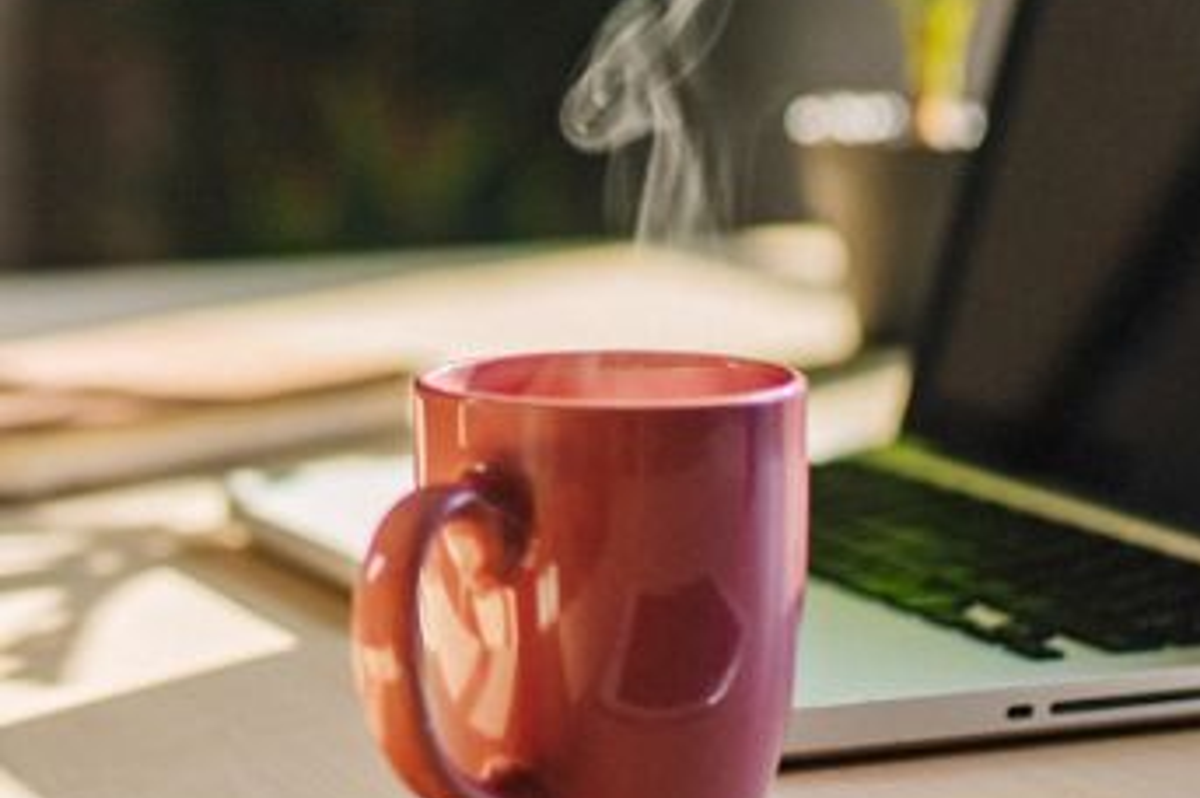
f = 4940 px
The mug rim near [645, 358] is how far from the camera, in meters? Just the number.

1.042

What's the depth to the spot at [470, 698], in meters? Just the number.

0.973

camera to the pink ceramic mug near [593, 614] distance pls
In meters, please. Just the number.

0.955

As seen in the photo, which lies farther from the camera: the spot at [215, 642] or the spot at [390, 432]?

spot at [390, 432]

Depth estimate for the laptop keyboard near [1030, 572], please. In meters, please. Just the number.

1.180

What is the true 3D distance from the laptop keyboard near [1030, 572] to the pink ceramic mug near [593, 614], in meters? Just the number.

0.242

